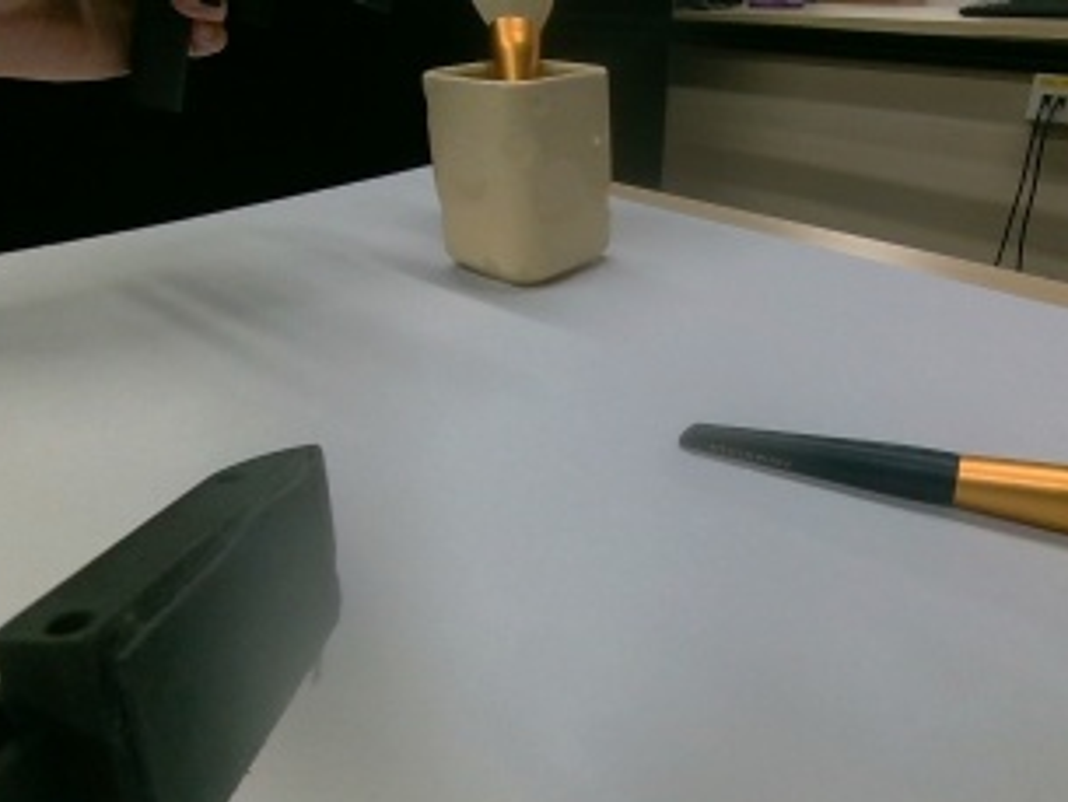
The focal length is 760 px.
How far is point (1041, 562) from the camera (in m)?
0.232
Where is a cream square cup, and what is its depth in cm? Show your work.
Position in the image: (519, 148)
Opposite edges: (516, 83), (524, 283)
Size in pixels = sqrt((524 - 516)^2 + (283 - 83)^2) = 200 px
Actual size: about 10.3 cm
Depth = focal length * actual size / size in pixels = 760 * 10.3 / 200 = 39.1 cm
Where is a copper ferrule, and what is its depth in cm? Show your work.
Position in the image: (1038, 495)
Opposite edges: (1019, 520), (1030, 465)
Size in pixels = sqrt((1030 - 1019)^2 + (520 - 465)^2) = 56 px
Actual size: about 1.8 cm
Depth = focal length * actual size / size in pixels = 760 * 1.8 / 56 = 24.4 cm
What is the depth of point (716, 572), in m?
0.230
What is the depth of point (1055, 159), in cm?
129.9
